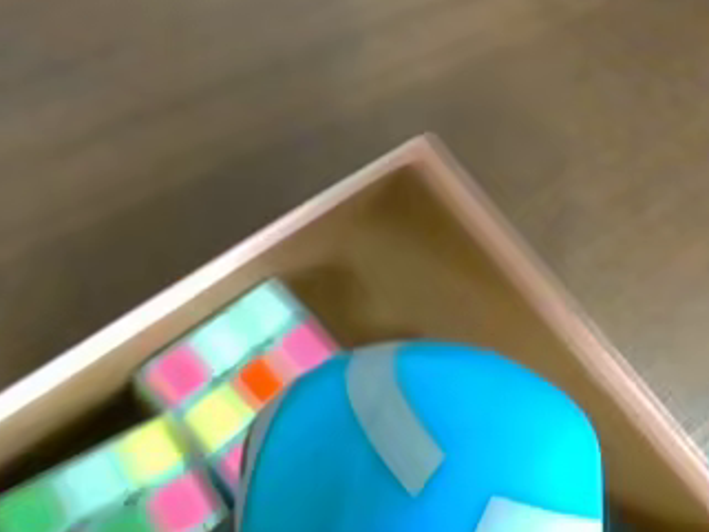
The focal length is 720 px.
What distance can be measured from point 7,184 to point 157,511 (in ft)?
0.545

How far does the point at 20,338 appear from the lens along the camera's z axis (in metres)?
0.290

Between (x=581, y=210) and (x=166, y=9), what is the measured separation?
0.244 metres

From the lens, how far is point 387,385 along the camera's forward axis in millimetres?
83

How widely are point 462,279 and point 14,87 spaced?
21.9 cm

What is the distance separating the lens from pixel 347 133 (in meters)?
0.374

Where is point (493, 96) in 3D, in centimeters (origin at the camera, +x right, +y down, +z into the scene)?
(8.2, -9.9, 41.4)

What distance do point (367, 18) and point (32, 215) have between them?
21.0 centimetres

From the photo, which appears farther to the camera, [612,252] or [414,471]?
[612,252]

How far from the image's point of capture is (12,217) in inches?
12.19

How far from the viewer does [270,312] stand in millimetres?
259

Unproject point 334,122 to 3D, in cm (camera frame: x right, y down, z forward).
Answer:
(-0.9, -7.4, 37.4)

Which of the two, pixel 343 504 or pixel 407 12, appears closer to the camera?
pixel 343 504

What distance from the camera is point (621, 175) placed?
417 millimetres

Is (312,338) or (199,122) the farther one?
(199,122)

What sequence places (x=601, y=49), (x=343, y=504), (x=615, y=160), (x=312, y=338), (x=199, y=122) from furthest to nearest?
(x=601, y=49) → (x=615, y=160) → (x=199, y=122) → (x=312, y=338) → (x=343, y=504)

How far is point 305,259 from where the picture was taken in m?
0.289

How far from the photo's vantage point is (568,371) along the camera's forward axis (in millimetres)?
251

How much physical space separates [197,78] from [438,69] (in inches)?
5.29

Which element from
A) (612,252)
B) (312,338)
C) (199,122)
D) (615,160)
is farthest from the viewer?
(615,160)

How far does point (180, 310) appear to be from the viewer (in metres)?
0.217

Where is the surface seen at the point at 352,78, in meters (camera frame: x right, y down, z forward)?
(0.000, -0.101, 0.390)
